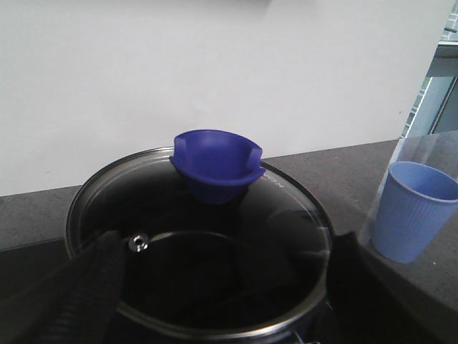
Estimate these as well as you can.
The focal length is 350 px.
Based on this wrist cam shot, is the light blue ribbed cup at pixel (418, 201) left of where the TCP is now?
No.
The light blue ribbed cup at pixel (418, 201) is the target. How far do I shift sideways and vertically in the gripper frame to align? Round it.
20 cm to the right, then 10 cm down.
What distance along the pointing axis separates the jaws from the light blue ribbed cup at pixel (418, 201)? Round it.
Approx. 24 cm.
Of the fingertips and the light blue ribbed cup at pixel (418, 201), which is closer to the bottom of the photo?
The fingertips.
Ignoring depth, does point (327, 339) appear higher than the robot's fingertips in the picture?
No.
